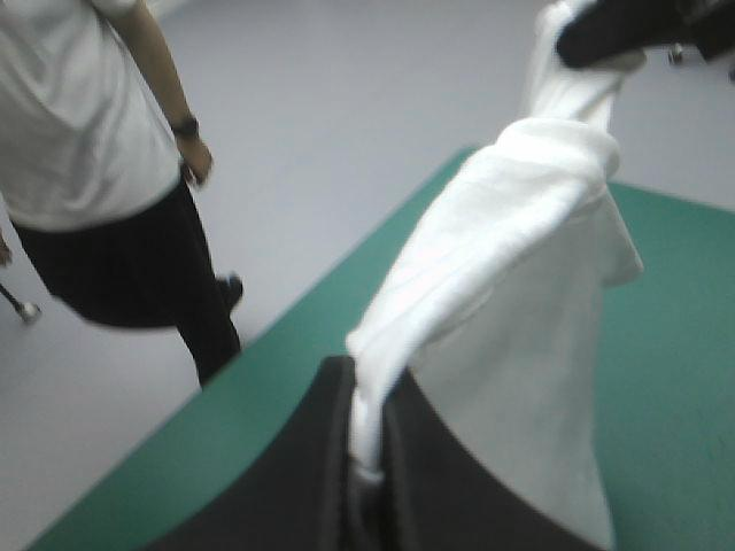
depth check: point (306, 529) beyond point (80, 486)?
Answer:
nope
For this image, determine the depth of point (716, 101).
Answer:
about 2.23 metres
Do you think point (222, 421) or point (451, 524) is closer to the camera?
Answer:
point (451, 524)
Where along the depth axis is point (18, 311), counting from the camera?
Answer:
about 2.49 metres
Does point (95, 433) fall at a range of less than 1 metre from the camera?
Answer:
nope
